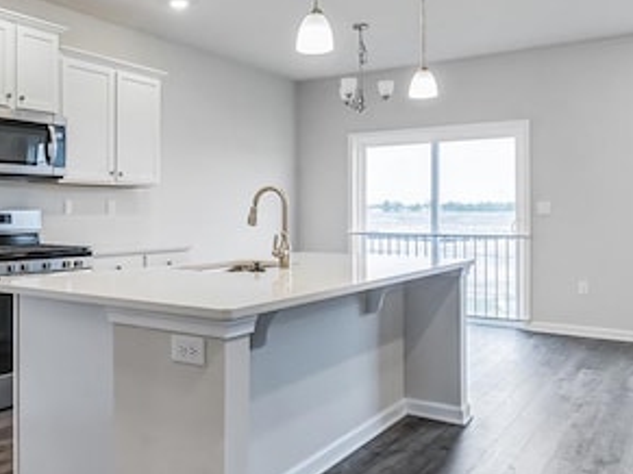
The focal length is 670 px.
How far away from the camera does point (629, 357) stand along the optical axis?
543cm

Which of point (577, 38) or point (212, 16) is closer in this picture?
point (212, 16)

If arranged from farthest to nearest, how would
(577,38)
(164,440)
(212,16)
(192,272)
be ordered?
(577,38) → (212,16) → (192,272) → (164,440)

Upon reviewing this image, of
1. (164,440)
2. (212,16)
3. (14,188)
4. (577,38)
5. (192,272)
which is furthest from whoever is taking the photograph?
(577,38)

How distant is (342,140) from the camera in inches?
295

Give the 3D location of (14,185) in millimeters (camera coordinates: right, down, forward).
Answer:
(-2007, -339, 4228)

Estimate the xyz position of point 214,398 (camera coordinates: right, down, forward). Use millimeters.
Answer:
(-281, 435, 1807)

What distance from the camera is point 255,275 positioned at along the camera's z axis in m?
2.72

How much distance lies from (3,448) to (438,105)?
17.2ft

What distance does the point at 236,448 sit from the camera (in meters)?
1.83

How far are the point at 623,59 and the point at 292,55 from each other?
111 inches

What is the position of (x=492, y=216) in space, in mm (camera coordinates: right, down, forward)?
(1656, -209, 6824)

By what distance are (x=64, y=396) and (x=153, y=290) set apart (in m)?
0.51

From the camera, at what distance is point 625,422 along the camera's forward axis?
3.80 metres

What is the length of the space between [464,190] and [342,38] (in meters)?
2.07

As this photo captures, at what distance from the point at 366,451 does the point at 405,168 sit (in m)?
4.44

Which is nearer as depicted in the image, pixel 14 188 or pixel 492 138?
pixel 14 188

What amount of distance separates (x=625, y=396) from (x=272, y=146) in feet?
13.7

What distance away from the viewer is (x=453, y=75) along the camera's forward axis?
6.83 meters

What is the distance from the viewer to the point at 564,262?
6.39 metres

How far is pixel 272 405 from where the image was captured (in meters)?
2.60

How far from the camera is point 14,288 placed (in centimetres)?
216
